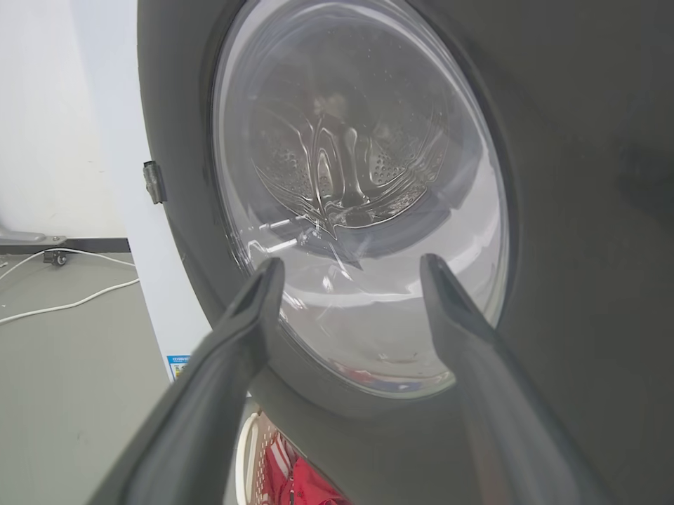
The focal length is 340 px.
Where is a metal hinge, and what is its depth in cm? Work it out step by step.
Pixel: (153, 190)
Edges: (149, 161), (158, 202)
Size in the image = sqrt((158 - 149)^2 + (202 - 161)^2) = 42 px
Physical size: about 4.6 cm
Distance from the camera = focal length * physical size / size in the image = 340 * 4.6 / 42 = 37.2 cm
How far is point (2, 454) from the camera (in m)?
0.53
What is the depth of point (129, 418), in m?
0.61
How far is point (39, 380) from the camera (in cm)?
66.3
